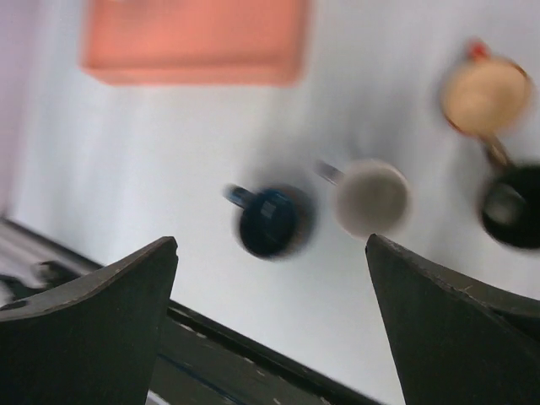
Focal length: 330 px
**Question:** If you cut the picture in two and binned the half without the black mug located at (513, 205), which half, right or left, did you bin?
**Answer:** left

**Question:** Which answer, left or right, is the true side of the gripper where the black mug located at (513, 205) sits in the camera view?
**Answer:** right

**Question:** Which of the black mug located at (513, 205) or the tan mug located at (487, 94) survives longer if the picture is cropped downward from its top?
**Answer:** the black mug

